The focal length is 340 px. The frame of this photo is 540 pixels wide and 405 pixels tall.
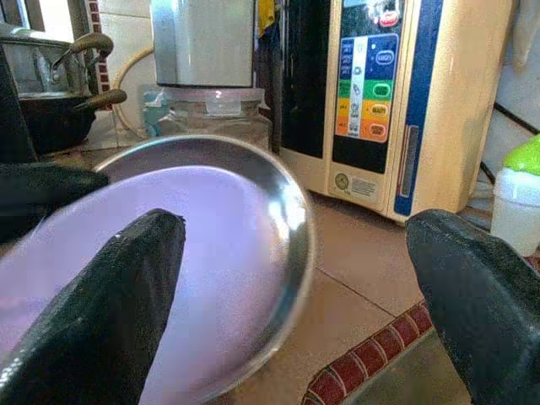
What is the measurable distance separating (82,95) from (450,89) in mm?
492

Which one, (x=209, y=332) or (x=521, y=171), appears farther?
(x=521, y=171)

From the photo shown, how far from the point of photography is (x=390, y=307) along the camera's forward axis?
0.821 feet

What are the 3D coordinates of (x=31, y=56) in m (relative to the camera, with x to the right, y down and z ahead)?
(-0.311, -0.185, 0.435)

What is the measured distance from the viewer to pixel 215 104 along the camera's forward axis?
35.9cm

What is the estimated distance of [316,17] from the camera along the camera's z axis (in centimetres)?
36.7

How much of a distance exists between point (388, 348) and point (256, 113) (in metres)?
0.276

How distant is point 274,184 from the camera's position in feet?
0.686

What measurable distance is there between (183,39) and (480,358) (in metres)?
0.360

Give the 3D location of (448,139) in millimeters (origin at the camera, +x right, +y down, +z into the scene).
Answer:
(162, -53, 306)

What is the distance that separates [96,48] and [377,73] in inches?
15.36

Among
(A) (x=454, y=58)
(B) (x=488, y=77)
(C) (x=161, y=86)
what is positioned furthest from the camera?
(C) (x=161, y=86)

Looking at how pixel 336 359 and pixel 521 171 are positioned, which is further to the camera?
pixel 521 171

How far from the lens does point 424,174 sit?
0.313m

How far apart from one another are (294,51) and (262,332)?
1.139 feet

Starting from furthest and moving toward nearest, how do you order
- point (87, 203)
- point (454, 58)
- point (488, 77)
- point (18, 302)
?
point (488, 77)
point (454, 58)
point (87, 203)
point (18, 302)

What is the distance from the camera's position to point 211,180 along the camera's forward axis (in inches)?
8.45

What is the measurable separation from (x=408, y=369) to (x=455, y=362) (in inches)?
7.14

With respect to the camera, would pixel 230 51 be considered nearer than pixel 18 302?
No

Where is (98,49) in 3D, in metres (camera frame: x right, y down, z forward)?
(-0.247, -0.213, 0.479)

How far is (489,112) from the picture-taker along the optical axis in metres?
0.368

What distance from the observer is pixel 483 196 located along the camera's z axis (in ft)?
1.353

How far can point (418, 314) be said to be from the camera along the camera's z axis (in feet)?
0.805
